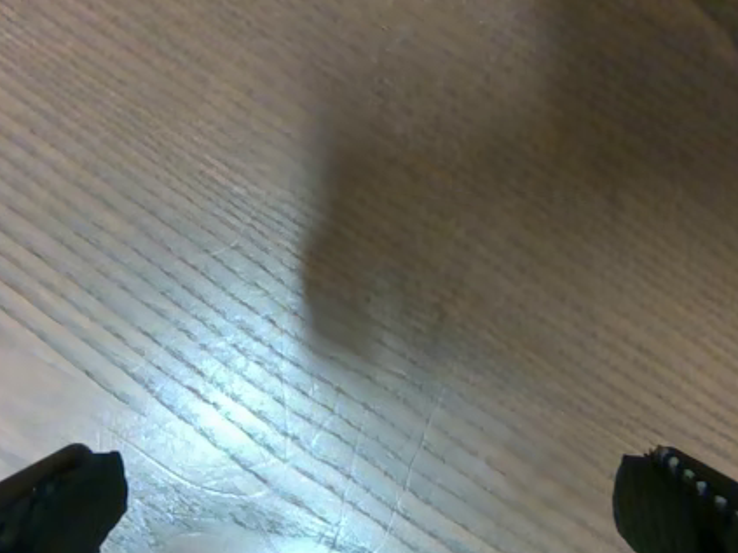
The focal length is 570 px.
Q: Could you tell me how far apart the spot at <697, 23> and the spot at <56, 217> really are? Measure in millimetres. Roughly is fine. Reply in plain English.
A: 197 mm or so.
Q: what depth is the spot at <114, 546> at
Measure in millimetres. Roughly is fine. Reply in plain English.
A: Its depth is about 185 mm.
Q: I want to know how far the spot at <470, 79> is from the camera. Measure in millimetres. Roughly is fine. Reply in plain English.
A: I'd say 163 mm.
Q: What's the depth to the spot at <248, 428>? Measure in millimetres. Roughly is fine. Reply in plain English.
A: Estimated at 178 mm.
